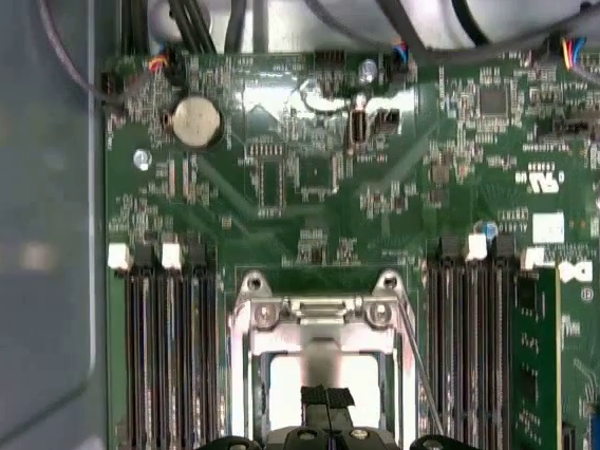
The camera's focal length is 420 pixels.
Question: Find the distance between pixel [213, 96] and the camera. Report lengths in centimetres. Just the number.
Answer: 17.6

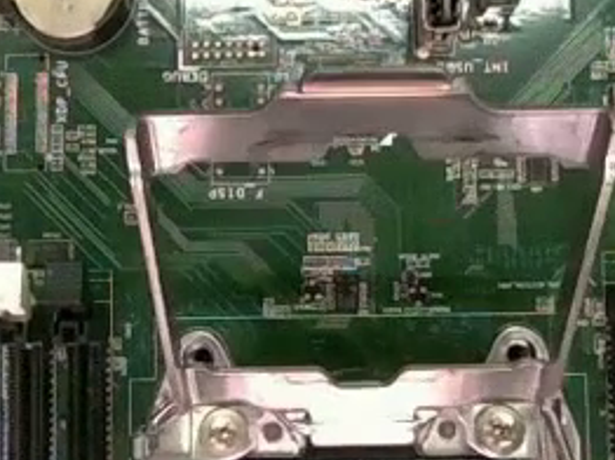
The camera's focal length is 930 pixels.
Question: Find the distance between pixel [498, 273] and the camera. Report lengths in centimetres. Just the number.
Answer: 16.4

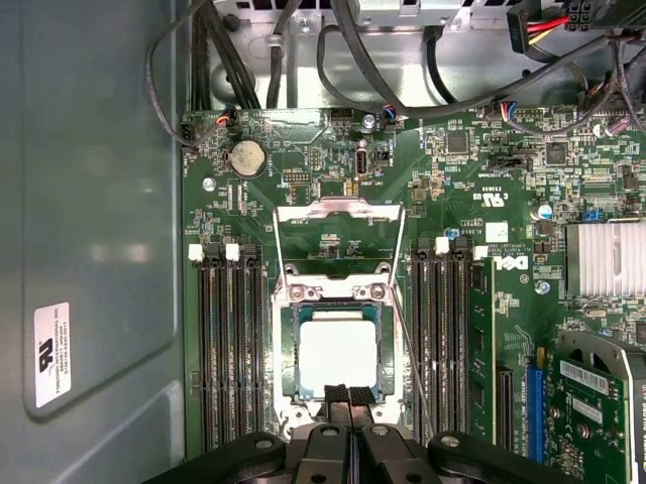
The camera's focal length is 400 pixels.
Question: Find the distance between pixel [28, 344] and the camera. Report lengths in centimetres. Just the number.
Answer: 11.5

